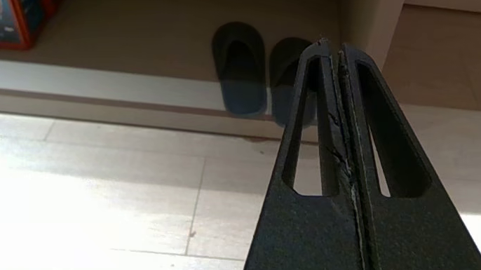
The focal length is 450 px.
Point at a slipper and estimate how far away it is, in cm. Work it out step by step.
Position in the image: (238, 44)
Edges: (217, 70), (264, 68)
Size in the image = sqrt((264 - 217)**2 + (70 - 68)**2) = 47 px
True size ~ 9.7 cm
Distance = focal length * true size / size in the image = 450 * 9.7 / 47 = 92.9 cm
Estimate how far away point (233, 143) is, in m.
0.90
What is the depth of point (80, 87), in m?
0.86
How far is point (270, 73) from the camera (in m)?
0.94
